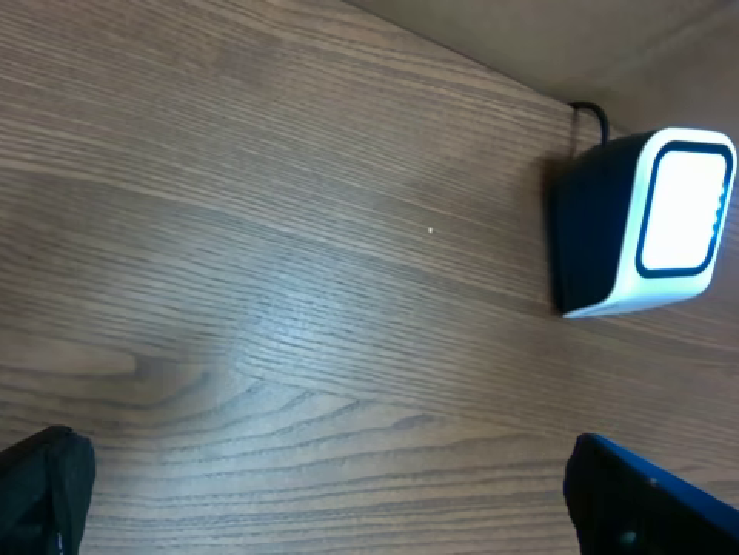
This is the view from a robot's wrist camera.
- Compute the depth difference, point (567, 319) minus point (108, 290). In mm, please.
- 134 mm
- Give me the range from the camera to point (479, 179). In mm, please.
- 370 mm
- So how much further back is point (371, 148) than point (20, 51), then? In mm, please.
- 84 mm
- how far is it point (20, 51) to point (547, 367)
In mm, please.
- 388 mm
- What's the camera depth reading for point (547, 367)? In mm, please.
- 377 mm
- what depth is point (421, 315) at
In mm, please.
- 337 mm
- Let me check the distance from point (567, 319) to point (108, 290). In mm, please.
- 319 mm
